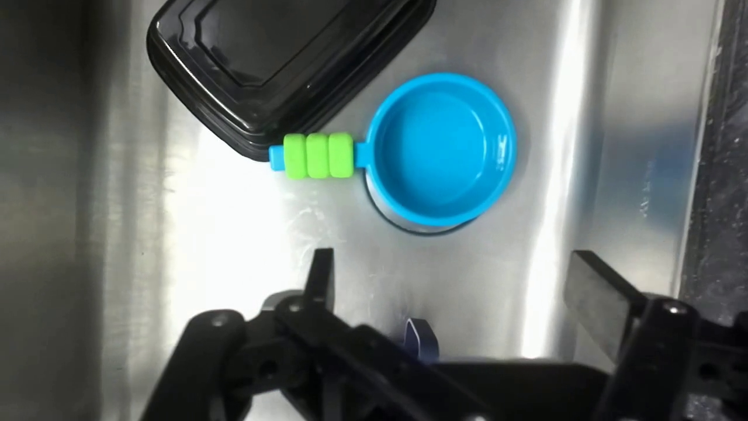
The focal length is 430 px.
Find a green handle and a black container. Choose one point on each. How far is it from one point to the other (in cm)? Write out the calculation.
Green handle: at (318, 156), depth ~ 32.2 cm
Black container: at (280, 65), depth ~ 30.0 cm
Gap in the image plane ~ 6.5 cm
Depth gap = 32.2 - 30.0 = 2.2 cm
Total distance = sqrt(gap in the image plane**2 + depth gap**2) = sqrt(6.5**2 + 2.2**2) = 6.9 cm
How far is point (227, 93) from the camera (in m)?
0.301
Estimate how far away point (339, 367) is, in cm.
9.0
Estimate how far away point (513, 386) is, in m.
0.088
